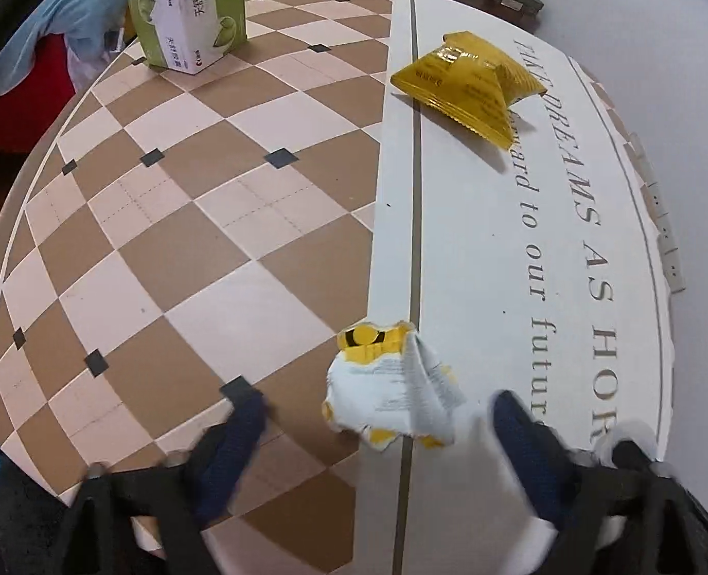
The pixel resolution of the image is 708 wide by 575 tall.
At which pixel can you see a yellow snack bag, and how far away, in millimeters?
(471, 88), 149 millimeters

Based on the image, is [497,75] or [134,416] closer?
[134,416]

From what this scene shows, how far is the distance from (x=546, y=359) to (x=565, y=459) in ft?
0.319

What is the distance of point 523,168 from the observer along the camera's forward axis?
18.0 cm

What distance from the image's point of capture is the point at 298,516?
111 millimetres

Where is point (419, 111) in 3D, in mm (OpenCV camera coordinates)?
(40, -115, 180)

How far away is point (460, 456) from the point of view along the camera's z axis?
127 mm

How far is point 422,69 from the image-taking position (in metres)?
0.156

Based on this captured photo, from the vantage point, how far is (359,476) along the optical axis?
4.72 inches

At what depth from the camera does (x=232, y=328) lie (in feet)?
0.430

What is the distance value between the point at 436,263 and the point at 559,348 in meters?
0.088

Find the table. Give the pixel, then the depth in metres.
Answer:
(221,214), 0.145 metres

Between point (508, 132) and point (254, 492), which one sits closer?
point (254, 492)

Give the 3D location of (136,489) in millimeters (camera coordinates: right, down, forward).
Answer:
(-57, 50, 54)

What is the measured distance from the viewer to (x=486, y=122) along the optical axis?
0.519ft

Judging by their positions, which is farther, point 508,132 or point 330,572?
point 508,132

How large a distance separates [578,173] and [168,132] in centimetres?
29.3

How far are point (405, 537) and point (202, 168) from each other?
214 millimetres

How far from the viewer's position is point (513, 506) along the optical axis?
121 mm
